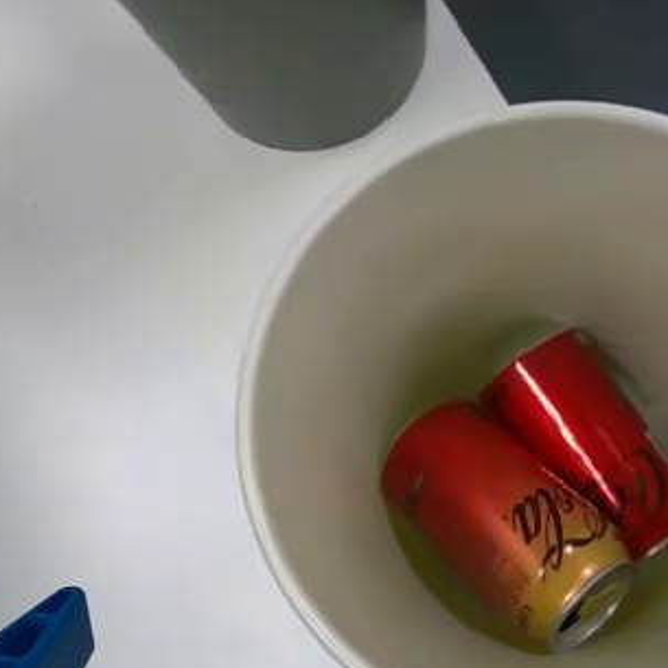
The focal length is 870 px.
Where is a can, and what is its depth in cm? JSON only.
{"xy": [531, 550], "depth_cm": 35.4}
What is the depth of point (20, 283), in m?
0.573
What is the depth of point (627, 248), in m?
0.360
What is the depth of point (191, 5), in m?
0.409
